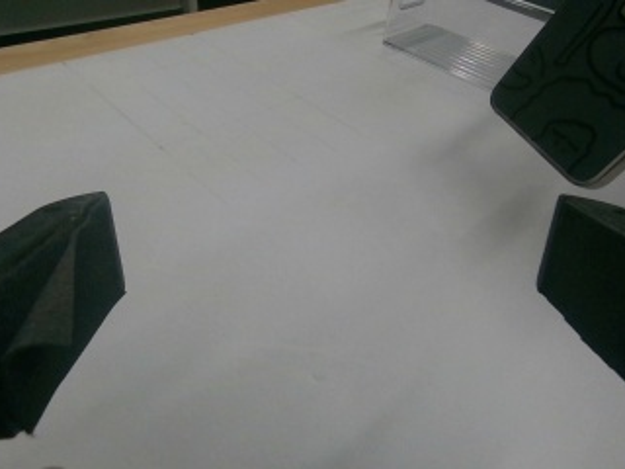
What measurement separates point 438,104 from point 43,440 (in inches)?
13.45

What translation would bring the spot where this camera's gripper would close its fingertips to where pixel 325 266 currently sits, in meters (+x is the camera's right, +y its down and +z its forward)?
(0.002, 0.021, 0.108)

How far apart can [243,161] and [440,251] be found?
0.133 meters

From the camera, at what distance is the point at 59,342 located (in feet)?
0.226

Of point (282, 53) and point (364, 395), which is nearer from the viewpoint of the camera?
point (364, 395)

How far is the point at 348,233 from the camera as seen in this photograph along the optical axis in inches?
9.25

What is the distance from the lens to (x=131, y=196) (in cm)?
23.9

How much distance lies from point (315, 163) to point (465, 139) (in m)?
0.123

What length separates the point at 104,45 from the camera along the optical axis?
0.415 m

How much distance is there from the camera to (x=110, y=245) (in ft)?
0.278

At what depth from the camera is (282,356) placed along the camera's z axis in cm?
17.8

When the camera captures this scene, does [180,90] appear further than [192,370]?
Yes

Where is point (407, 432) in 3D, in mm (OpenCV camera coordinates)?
(36, 75, 160)

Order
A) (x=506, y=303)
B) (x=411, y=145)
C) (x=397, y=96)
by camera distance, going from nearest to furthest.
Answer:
(x=506, y=303), (x=411, y=145), (x=397, y=96)

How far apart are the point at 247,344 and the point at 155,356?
1.47 inches

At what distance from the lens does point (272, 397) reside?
16.5 centimetres

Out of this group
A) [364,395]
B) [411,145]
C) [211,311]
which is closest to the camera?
[364,395]

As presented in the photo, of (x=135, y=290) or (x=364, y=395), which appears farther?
(x=135, y=290)

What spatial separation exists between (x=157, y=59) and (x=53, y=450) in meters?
0.318

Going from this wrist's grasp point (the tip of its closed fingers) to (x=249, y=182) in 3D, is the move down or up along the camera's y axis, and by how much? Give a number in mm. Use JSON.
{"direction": "up", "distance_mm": 27}

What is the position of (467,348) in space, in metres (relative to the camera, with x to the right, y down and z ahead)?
(0.069, 0.051, 0.190)

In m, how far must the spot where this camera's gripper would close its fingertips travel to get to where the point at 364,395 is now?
0.094

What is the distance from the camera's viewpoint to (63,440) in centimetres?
14.6

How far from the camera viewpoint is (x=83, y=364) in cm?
16.7

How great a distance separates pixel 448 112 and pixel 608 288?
0.298m

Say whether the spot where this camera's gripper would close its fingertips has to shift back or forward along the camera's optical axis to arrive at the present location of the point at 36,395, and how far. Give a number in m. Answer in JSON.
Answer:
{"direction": "back", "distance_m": 0.044}

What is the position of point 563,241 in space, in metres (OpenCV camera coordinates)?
(0.051, 0.001, 0.086)
